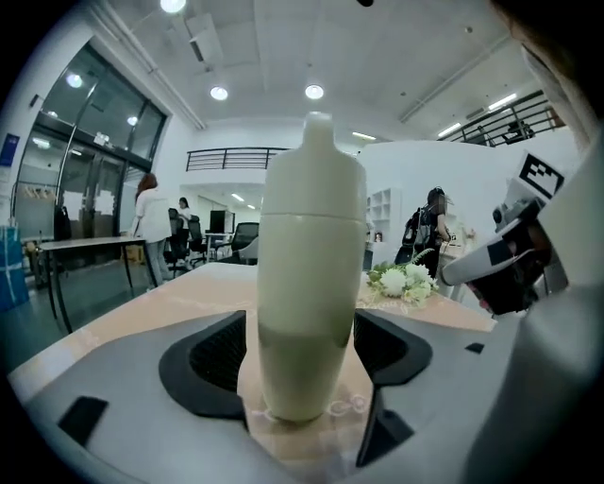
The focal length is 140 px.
distance from camera to pixel 174,286?
Roughly 0.26 metres from the viewpoint.
Give me the range from the camera to pixel 273,136.
Somewhere near 4.32 metres.
What distance separates pixel 350,342 from the camera?
About 0.17 metres from the camera.
How much more depth does pixel 234,133 have than pixel 381,206?
1.31 metres behind.
Has pixel 395,145 got more than 1 metre of space between it and the camera? Answer yes or no.
Yes.
What is the depth value of pixel 286,110?
Looks like 3.79 metres.
